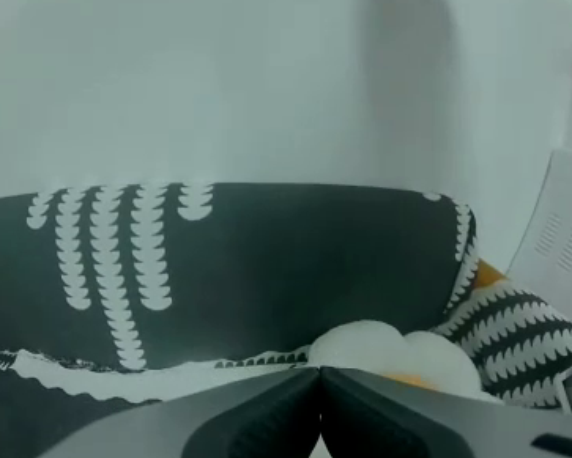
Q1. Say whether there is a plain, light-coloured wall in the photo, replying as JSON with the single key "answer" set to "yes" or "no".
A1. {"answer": "yes"}

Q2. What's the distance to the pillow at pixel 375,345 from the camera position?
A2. The scene depth at the pillow at pixel 375,345 is 12.9 in.

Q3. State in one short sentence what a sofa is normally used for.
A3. A sofa is normally used for sitting or lounging on.

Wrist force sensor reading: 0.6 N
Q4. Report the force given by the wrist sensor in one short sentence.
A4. The wrist sensor reads a force of 0.6 N.

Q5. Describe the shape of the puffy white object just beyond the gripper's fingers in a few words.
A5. Rounded, with puffy lobes

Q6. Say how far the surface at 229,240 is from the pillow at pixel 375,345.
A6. From the surface at 229,240 to the pillow at pixel 375,345 it is 10.7 in.

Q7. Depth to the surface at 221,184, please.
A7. The camera's distance to the surface at 221,184 comes out to 14.2 in.

